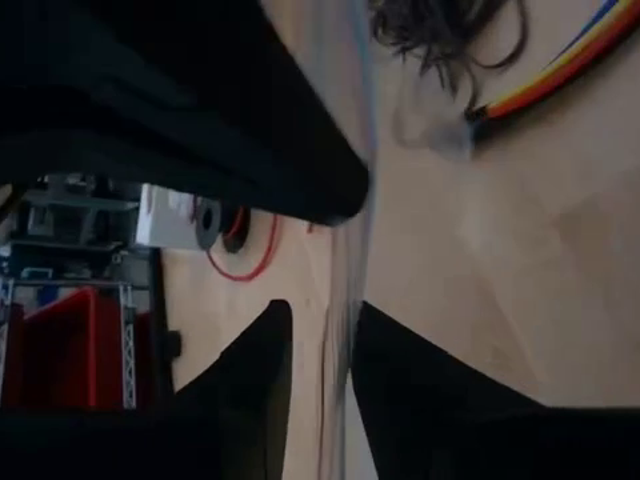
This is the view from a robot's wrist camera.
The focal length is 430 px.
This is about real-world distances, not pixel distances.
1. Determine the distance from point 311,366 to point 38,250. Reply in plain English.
A string stretched from point 311,366 to point 38,250 would measure 143.0 inches.
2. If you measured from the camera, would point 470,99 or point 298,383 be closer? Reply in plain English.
In the comparison between point 470,99 and point 298,383, the closer to the camera is point 470,99.
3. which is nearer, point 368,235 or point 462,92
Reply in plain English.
Of the two, point 368,235 and point 462,92, the one nearest the camera is point 462,92.
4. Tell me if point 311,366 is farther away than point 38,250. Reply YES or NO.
NO
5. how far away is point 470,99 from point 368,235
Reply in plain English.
Straight-line distance, point 368,235 to point 470,99: 4.1 inches.
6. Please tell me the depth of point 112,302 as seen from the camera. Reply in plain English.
Point 112,302 sits 50.1 inches from the camera.
